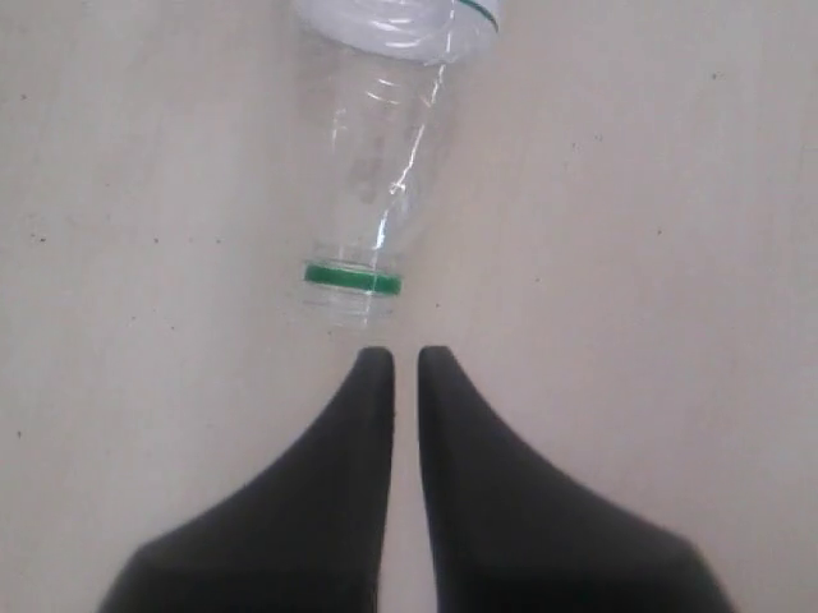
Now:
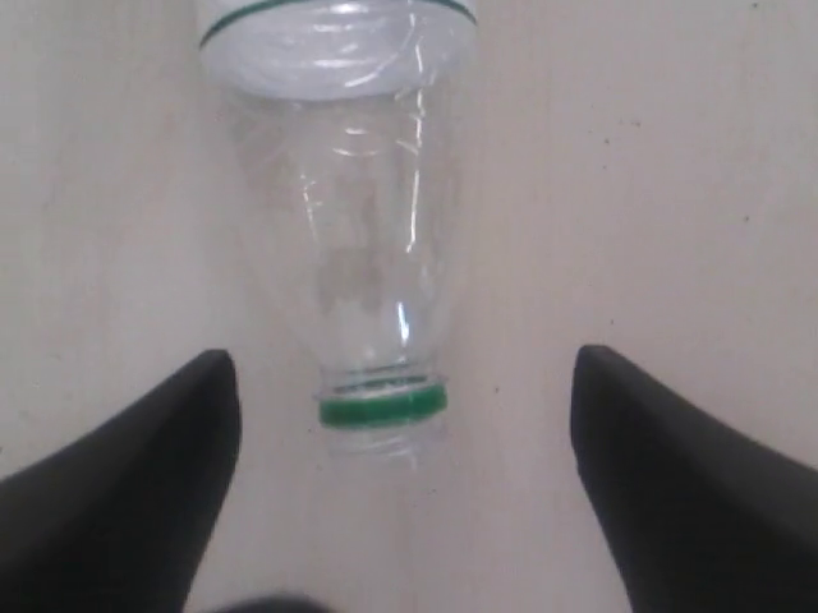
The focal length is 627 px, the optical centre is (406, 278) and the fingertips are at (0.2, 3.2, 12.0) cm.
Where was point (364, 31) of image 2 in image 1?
[415, 12]
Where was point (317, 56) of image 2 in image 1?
[374, 18]
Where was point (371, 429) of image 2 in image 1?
[339, 291]
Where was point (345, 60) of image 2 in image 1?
[394, 27]
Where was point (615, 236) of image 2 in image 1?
[557, 221]
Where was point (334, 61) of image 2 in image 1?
[386, 25]
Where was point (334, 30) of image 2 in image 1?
[392, 2]
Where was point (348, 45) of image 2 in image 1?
[400, 18]
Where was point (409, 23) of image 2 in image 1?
[449, 16]
